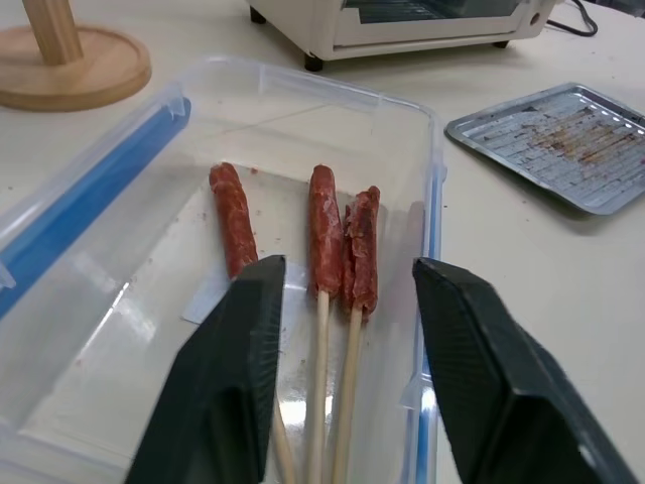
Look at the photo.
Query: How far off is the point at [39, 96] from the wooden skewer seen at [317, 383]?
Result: 26.6 cm.
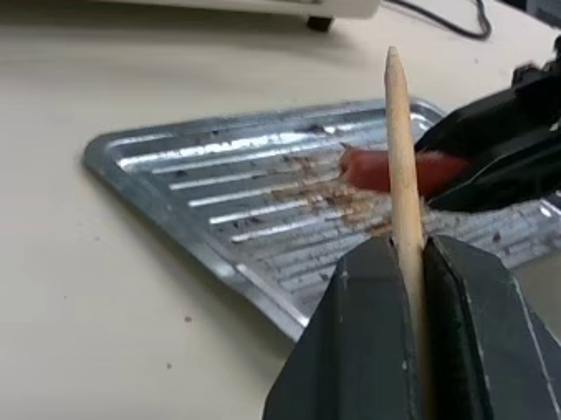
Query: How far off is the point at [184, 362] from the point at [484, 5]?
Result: 66.4 cm.
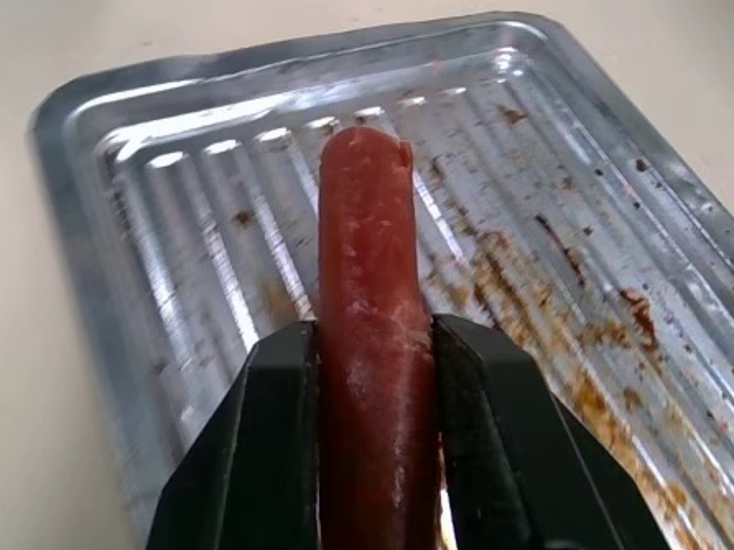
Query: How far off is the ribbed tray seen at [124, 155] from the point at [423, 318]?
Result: 9.6 cm.
